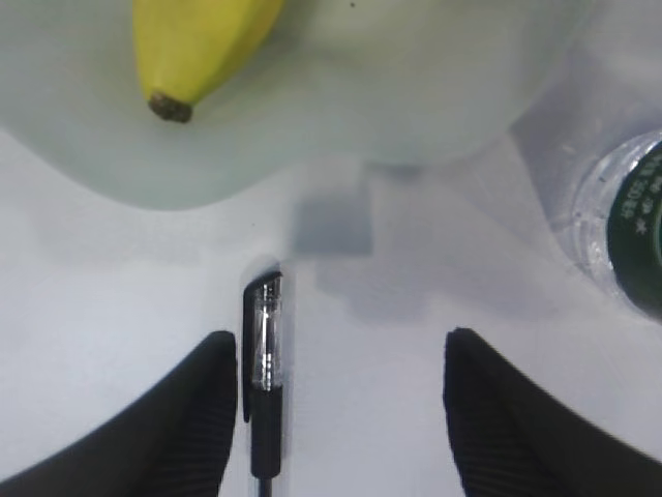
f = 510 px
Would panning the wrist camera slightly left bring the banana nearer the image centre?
yes
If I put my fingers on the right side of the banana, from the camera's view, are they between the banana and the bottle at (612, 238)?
yes
